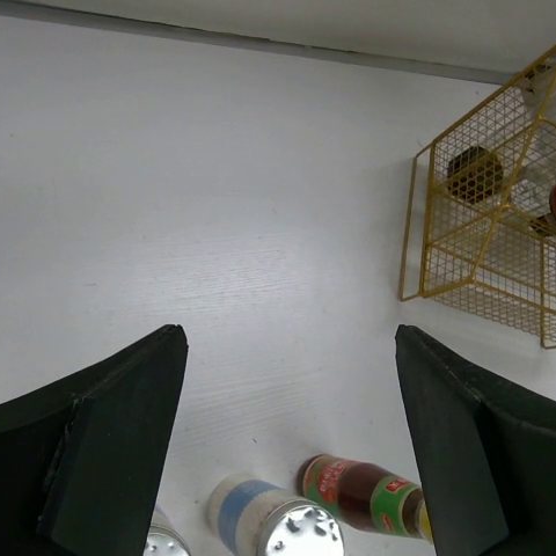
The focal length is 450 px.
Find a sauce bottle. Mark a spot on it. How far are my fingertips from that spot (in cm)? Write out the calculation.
Where the fingertips would meet: pixel (290, 333), depth ≈ 14.9 cm
Sauce bottle: pixel (370, 498), depth ≈ 34.5 cm
Forward = object depth - fingertip depth = 34.5 - 14.9 = 19.6 cm
Right of the fingertips ≈ 5.3 cm
Down from the fingertips ≈ 14.8 cm
Straight-line distance = √(forward² + right² + down²) = √(19.6² + 5.3² + 14.8²) = 25.1 cm
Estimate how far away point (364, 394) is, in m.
0.500
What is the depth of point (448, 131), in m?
0.598
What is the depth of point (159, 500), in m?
0.390
